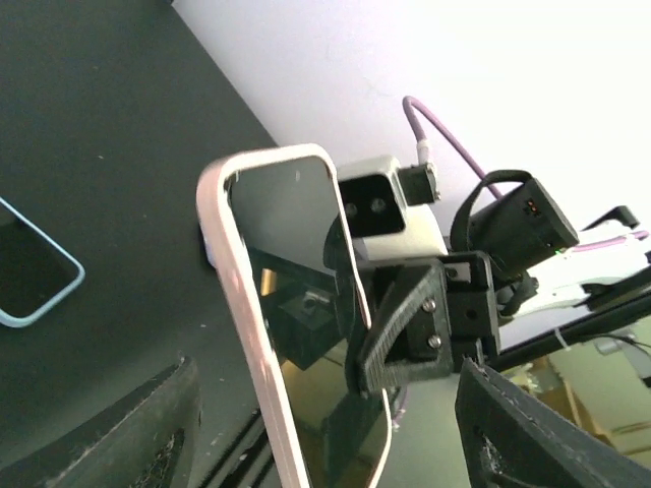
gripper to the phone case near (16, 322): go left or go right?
Should be left.
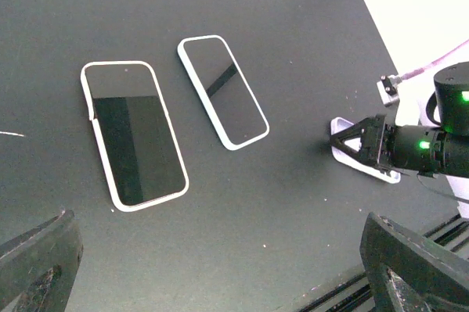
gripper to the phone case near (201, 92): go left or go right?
Should be left.
